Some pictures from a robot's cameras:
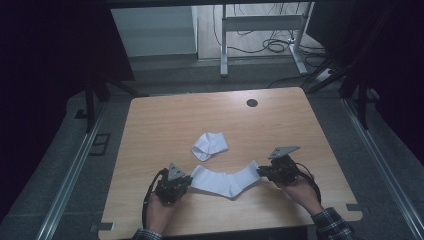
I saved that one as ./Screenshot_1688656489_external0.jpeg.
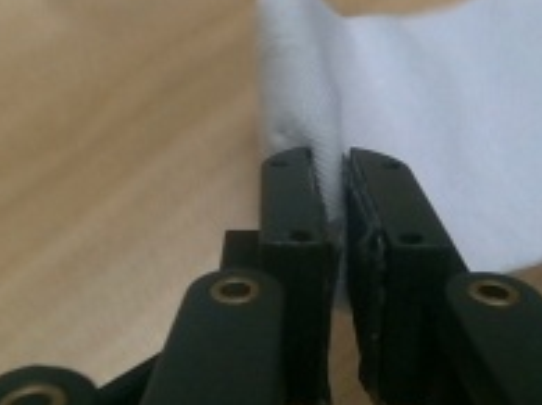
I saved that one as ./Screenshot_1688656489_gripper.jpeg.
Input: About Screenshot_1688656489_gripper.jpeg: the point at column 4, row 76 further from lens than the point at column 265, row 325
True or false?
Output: True
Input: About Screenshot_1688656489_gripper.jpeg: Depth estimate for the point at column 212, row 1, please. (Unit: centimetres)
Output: 19.0
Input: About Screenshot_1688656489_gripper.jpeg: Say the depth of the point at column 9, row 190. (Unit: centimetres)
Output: 15.8
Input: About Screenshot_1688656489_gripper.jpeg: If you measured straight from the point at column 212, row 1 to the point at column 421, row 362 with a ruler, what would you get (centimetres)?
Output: 14.2
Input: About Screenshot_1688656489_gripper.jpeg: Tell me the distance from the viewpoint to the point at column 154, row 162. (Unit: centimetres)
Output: 16.2
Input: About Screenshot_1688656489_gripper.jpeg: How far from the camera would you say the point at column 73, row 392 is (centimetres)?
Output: 6.2
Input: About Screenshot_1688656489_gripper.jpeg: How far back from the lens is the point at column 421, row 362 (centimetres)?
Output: 8.2
